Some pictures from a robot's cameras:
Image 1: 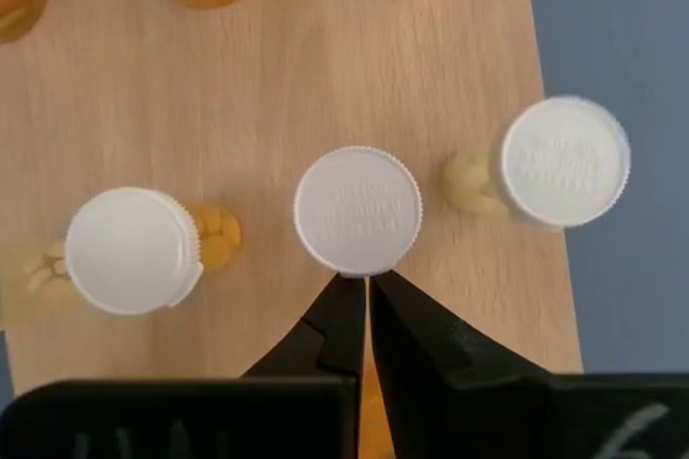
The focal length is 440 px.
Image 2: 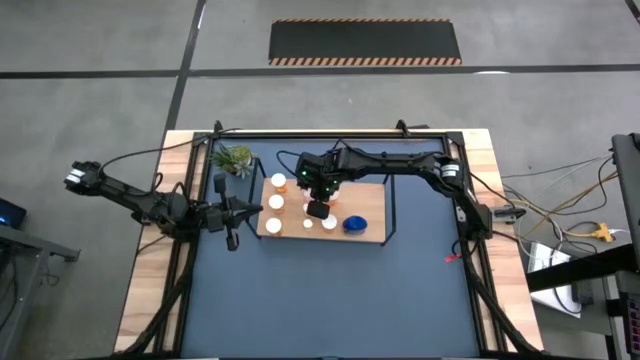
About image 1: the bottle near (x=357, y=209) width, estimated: 2.7 cm
